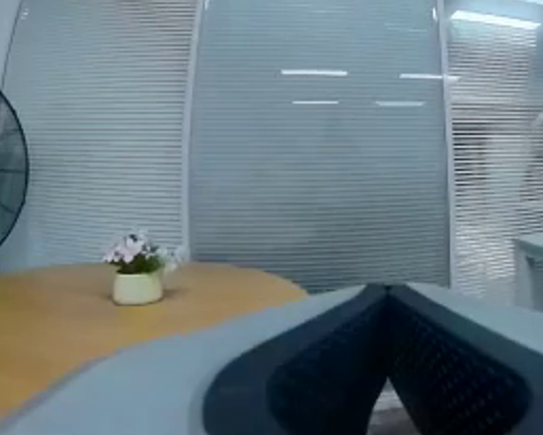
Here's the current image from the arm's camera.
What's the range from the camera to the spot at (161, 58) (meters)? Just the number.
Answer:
1.29
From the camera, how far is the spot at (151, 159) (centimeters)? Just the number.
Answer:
135
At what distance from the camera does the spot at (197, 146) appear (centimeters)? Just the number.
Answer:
132
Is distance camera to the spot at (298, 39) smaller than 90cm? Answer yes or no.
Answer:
No
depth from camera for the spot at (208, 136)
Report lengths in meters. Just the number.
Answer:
1.30
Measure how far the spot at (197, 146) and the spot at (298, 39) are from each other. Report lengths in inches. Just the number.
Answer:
24
